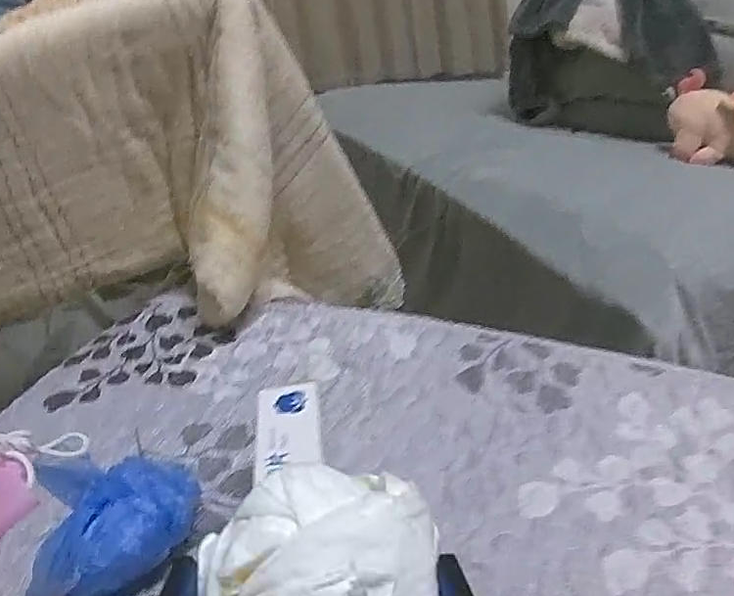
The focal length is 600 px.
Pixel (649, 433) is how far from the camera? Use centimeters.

32.4 centimeters

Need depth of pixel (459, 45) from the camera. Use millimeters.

2521 millimeters

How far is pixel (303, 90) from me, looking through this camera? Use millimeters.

559 millimeters

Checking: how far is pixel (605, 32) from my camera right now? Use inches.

46.8 inches

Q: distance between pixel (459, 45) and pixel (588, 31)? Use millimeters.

1424 millimeters

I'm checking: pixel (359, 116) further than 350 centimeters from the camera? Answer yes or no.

no

